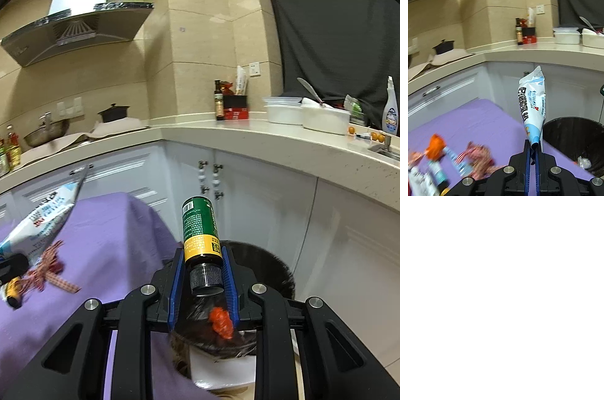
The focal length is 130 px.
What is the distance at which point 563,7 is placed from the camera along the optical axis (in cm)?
88.9

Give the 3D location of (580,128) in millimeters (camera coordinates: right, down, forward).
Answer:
(289, 115, 450)

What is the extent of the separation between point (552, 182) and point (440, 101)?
79.9 centimetres

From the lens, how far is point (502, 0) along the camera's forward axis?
35.10 inches

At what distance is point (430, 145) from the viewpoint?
0.227 metres

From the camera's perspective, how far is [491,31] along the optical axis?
0.930 m

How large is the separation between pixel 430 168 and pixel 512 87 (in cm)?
65.8

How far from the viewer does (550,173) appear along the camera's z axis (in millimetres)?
68

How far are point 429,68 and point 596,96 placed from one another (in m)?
0.889

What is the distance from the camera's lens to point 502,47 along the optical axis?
1.016 m

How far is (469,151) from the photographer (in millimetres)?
190

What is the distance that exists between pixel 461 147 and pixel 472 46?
114.0cm

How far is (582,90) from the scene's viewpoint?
47.7cm

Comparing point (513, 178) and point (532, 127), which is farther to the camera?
point (532, 127)

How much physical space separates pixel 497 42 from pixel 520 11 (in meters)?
0.405

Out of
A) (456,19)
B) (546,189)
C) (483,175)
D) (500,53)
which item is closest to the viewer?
(546,189)

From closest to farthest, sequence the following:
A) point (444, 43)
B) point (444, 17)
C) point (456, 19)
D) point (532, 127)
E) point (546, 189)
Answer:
1. point (546, 189)
2. point (532, 127)
3. point (444, 43)
4. point (444, 17)
5. point (456, 19)

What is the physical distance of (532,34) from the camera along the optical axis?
1.080m

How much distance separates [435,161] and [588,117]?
1.917 ft

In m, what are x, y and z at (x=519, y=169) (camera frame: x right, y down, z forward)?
(0.007, 0.047, 0.078)

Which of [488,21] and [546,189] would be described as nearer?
[546,189]

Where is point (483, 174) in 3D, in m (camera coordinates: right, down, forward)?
(-0.038, 0.113, 0.173)

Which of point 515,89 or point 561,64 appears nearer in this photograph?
point 561,64
